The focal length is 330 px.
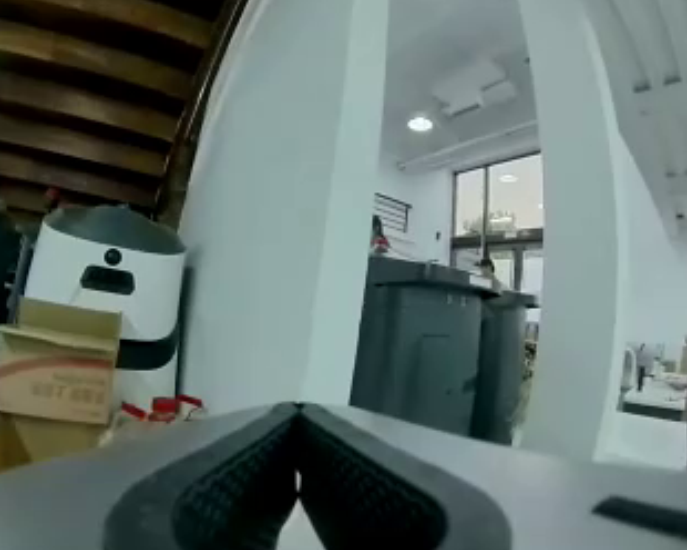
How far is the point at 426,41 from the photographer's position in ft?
15.77

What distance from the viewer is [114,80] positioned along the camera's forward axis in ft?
4.10

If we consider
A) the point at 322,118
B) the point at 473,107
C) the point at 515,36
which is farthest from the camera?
the point at 473,107

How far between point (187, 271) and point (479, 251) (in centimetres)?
674.8

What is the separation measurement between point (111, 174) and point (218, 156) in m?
0.94

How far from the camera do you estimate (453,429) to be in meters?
0.93

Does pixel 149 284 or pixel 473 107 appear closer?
pixel 149 284

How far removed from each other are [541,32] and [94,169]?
242.5cm

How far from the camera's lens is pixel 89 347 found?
668mm

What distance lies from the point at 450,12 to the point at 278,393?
5.80 metres

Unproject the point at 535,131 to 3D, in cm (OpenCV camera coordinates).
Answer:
(399.4, -281.9, 612.6)

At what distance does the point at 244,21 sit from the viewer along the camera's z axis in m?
1.39

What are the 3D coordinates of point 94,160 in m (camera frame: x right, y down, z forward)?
(-1.401, -0.631, 1.509)

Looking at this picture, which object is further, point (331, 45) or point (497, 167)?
point (497, 167)

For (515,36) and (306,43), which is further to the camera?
(515,36)

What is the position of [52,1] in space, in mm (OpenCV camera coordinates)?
(-1170, -1117, 790)

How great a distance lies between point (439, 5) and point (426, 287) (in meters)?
5.31

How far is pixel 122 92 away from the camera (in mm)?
1349

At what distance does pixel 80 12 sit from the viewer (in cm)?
88.5

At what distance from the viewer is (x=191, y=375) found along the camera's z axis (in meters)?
1.13

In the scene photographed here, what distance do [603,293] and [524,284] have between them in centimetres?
603.3

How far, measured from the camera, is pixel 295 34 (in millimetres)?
816

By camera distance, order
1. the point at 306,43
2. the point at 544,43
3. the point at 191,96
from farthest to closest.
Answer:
1. the point at 191,96
2. the point at 544,43
3. the point at 306,43
